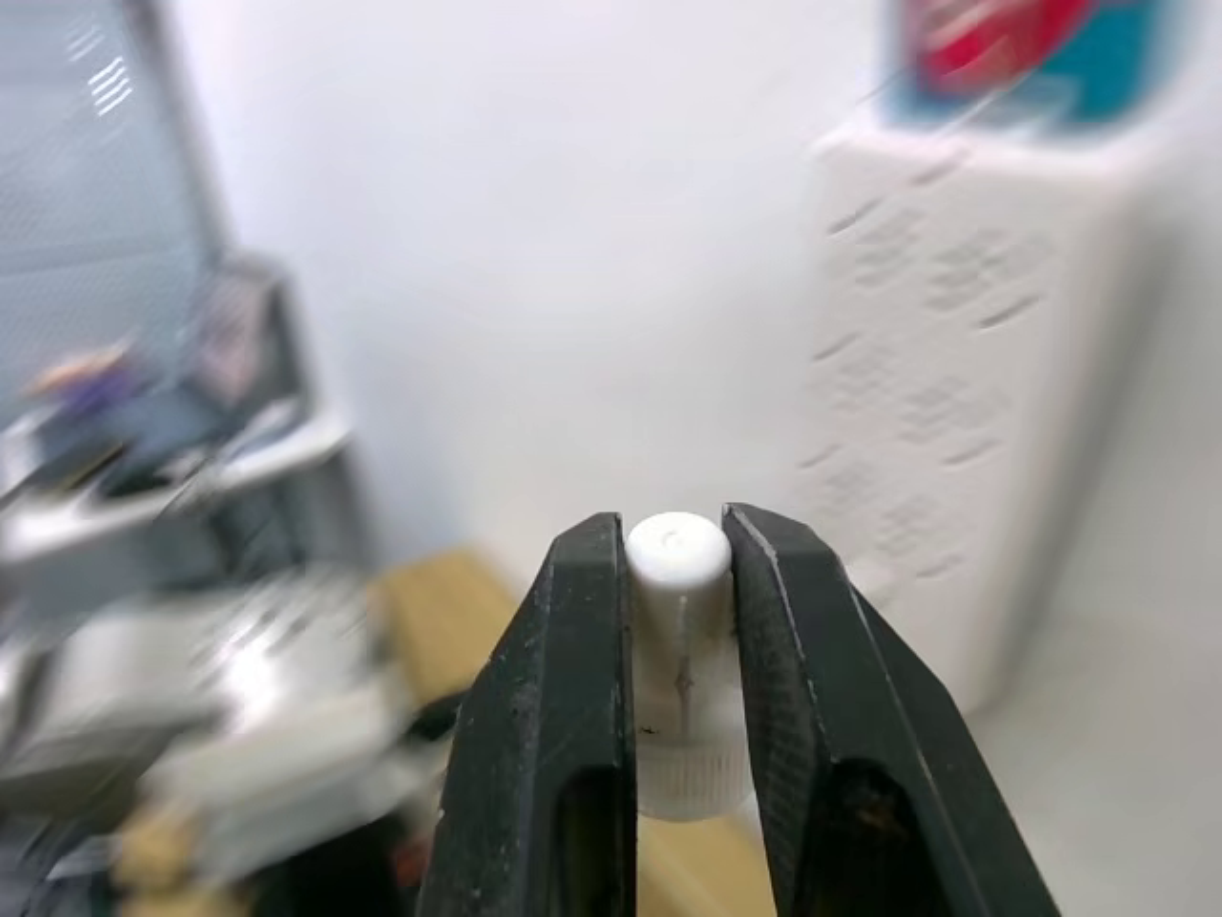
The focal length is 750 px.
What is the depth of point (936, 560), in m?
0.217
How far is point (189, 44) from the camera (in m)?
0.891
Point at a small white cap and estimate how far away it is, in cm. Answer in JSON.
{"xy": [678, 574], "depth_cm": 8.8}
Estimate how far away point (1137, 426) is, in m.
0.189
